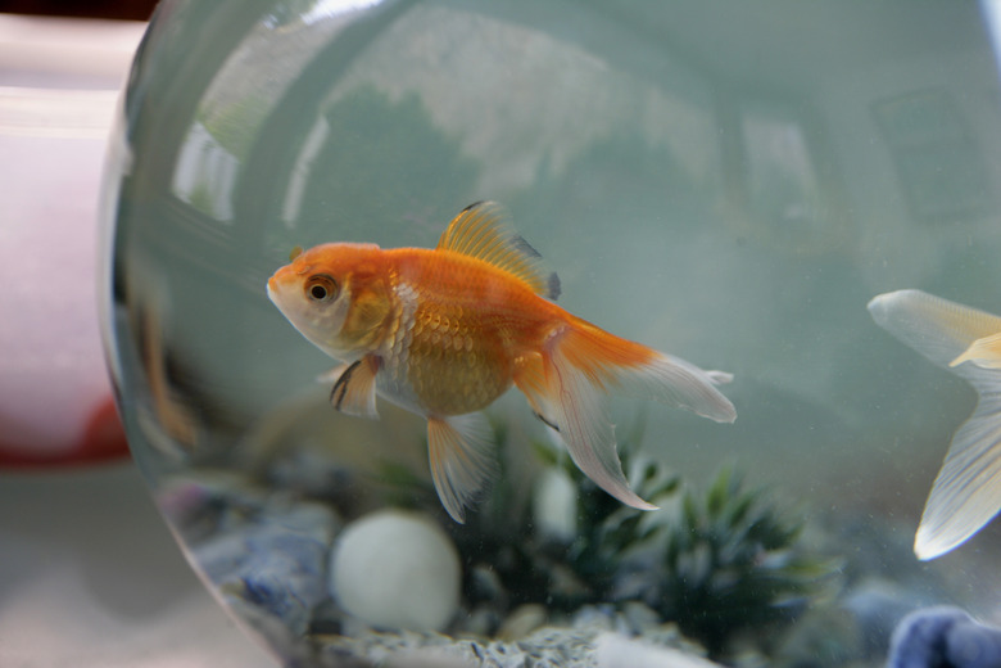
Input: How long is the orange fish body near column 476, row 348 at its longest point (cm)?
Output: 8.1 centimetres
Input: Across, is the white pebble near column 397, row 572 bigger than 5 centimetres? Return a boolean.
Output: false
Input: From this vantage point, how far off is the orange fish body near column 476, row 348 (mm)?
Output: 206 millimetres
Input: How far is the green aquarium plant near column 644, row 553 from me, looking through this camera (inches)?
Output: 8.7 inches
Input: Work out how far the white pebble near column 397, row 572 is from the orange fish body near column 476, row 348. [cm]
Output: 5.0 centimetres
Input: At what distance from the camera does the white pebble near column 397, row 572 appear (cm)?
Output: 22.8 centimetres
